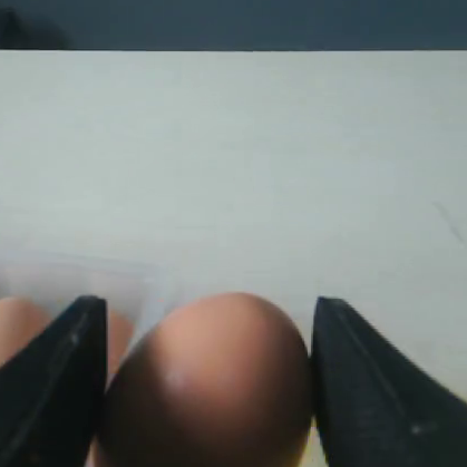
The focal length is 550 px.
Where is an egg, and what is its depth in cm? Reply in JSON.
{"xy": [208, 401], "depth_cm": 9.7}
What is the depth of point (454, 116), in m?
0.322
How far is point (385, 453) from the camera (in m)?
0.077
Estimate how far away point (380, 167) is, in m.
0.308
